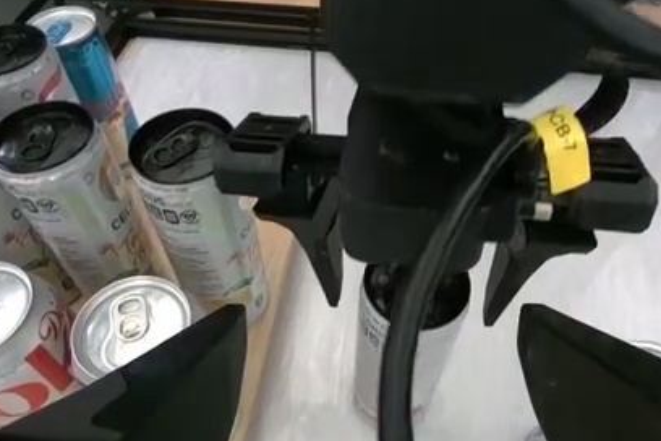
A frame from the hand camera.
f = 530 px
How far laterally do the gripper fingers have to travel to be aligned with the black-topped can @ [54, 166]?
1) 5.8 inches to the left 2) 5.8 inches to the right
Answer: 1)
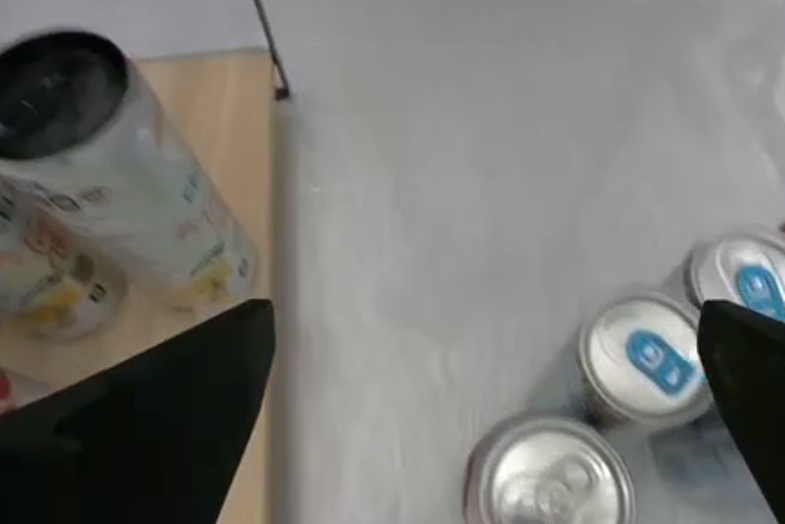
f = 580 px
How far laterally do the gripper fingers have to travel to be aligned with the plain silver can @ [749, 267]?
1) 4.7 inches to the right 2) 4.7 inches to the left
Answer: 1)
